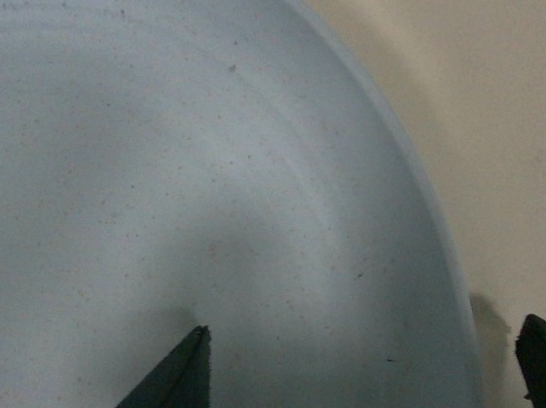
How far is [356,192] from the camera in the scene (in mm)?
103

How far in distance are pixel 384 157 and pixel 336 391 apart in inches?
2.10

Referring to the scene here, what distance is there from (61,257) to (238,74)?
2.56 inches

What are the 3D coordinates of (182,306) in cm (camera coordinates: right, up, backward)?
(-2.2, -2.5, -11.5)

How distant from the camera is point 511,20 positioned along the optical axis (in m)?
0.125

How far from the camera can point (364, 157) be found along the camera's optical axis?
0.100 m

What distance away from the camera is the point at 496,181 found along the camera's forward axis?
117mm

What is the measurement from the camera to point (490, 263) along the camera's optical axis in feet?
0.370

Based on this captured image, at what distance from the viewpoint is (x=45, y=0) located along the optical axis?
0.129m

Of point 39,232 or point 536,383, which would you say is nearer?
point 536,383

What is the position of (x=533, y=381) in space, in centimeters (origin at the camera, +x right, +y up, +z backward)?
(5.4, -3.7, -9.0)

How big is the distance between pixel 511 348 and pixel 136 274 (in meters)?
0.093

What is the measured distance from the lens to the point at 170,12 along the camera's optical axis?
0.120 metres

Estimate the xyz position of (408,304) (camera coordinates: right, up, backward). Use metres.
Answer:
(0.028, -0.021, -0.095)

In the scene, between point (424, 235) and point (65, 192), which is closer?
point (424, 235)

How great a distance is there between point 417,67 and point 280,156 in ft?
0.155

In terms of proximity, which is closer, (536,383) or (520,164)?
(536,383)

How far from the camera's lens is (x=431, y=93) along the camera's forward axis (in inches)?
4.91

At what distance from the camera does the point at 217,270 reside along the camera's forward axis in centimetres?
11.5

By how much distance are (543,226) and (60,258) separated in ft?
0.404

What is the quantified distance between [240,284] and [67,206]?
0.051 m
